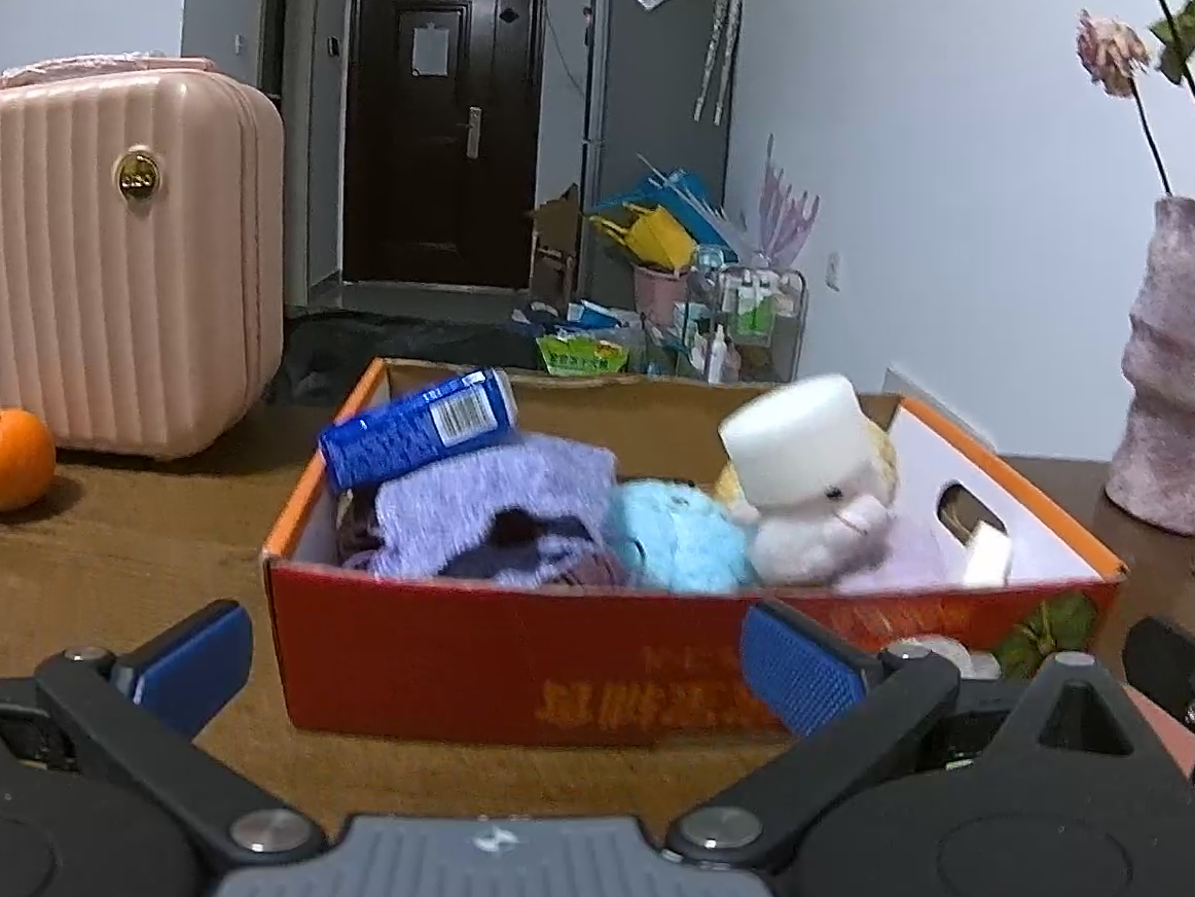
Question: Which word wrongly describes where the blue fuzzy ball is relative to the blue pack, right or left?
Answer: left

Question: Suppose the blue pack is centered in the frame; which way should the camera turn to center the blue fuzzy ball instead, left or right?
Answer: right

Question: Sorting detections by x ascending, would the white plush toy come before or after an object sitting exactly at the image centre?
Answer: after

